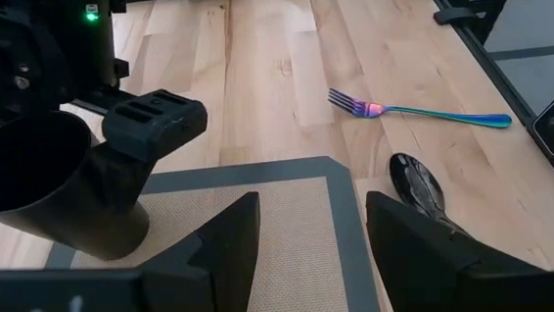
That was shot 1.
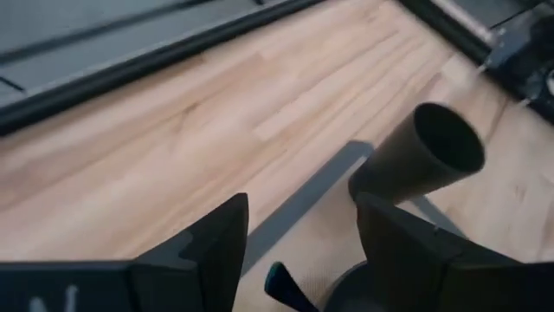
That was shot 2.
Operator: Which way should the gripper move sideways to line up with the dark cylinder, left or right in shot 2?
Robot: Right.
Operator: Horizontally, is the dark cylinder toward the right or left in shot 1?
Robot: Left.
